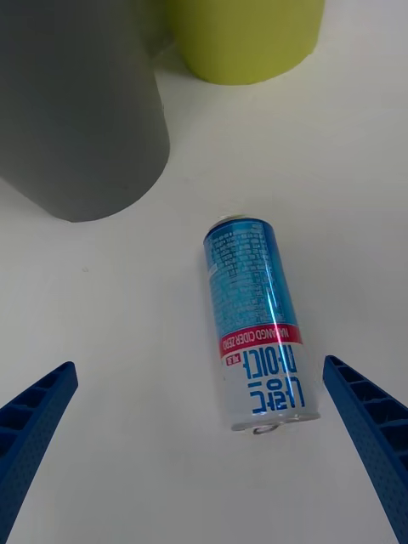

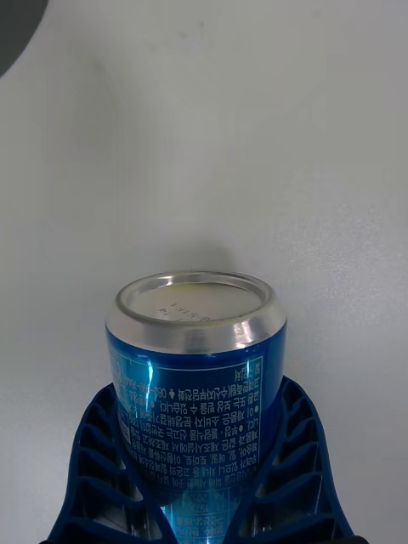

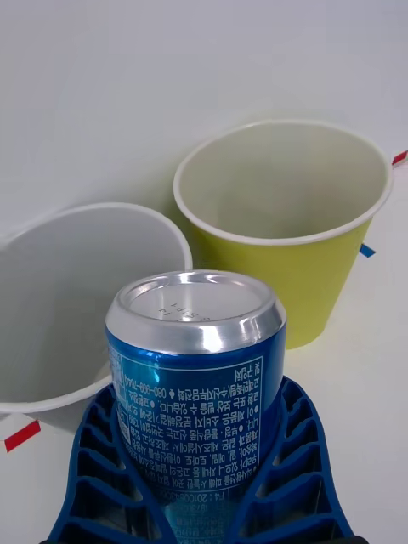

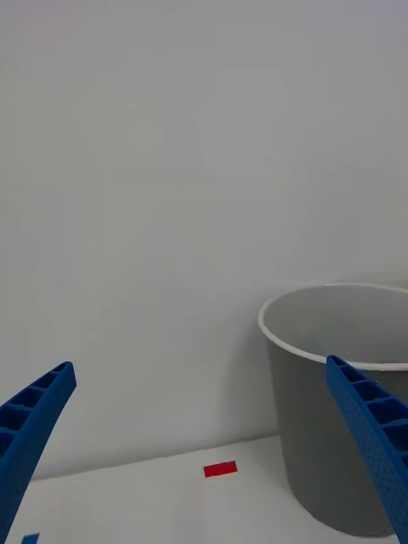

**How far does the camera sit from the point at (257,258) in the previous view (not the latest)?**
About 29.0 cm from the camera.

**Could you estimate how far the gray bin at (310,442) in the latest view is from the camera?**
It's roughly 35.0 cm from the lens.

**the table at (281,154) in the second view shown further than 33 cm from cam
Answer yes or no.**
no

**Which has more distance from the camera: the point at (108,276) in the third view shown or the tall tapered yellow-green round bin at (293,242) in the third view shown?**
The point at (108,276) in the third view shown sits farther back.

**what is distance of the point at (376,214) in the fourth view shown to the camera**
Roughly 45.2 cm from the viewpoint.

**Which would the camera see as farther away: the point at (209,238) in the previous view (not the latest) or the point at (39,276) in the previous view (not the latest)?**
I'd go with the point at (39,276) in the previous view (not the latest).

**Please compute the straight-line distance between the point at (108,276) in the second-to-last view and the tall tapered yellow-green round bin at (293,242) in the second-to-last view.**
That's roughly 21.8 cm.

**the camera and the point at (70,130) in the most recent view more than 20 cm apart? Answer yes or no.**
yes

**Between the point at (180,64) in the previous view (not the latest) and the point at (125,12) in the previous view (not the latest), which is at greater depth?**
The point at (180,64) in the previous view (not the latest), by depth.

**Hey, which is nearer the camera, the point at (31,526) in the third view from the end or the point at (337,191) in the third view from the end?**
The point at (337,191) in the third view from the end, I think.

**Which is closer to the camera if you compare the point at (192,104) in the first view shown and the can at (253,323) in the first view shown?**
That's the can at (253,323) in the first view shown.

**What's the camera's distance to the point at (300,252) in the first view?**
Its depth is about 26.2 cm.

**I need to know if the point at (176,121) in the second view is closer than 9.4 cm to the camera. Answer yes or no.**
no

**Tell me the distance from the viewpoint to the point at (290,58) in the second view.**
About 13.6 cm.

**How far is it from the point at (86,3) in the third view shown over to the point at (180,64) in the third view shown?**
About 9.4 cm, straight-line.

